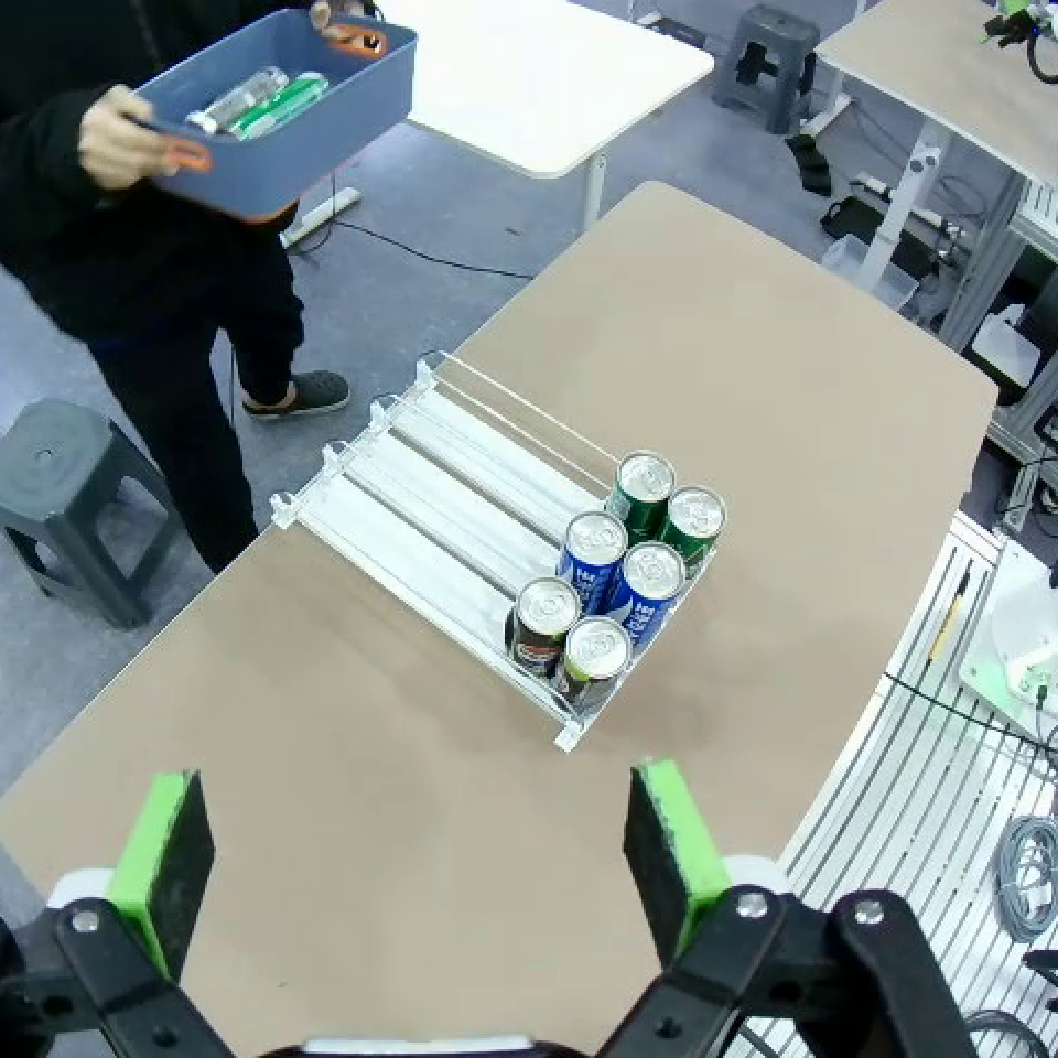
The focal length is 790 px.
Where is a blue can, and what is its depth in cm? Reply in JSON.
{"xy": [596, 541], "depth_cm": 62.9}
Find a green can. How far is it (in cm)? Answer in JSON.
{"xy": [693, 527], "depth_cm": 63.1}
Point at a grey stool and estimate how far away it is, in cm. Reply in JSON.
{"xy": [51, 474], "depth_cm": 142.5}
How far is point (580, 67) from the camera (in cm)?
123.9
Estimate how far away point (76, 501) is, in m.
1.41
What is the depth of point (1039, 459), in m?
1.67
